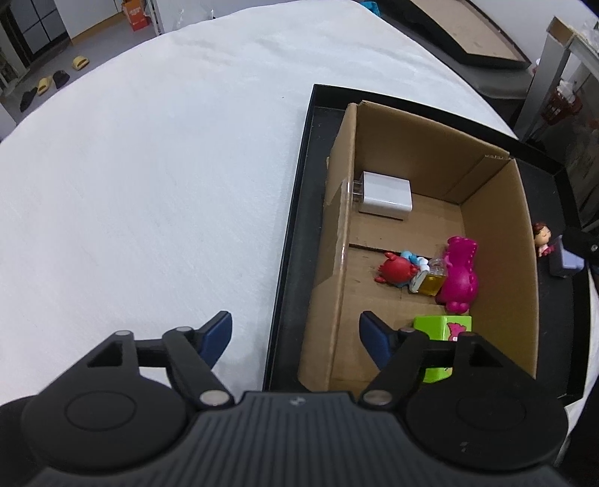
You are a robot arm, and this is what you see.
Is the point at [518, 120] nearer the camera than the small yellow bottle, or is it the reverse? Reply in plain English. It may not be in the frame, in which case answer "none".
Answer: Looking at the point at [518, 120] and the small yellow bottle, what sits nearer the lens is the small yellow bottle.
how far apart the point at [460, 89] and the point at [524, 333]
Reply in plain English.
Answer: Straight-line distance, the point at [460, 89] to the point at [524, 333]: 39.3 centimeters.
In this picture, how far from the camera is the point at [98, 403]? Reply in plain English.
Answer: The z-distance from the camera to the point at [98, 403] is 4.7 centimeters.
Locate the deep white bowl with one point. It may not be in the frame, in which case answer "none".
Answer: none
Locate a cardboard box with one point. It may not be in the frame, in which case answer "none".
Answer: [498, 240]
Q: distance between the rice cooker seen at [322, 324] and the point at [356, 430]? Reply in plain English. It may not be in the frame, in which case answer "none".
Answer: none
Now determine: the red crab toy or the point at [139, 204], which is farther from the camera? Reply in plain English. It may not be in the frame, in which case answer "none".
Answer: Looking at the red crab toy and the point at [139, 204], the one further back is the point at [139, 204].
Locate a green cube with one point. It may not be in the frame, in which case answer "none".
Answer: [446, 330]
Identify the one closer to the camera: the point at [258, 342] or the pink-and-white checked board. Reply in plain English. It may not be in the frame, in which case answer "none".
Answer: none
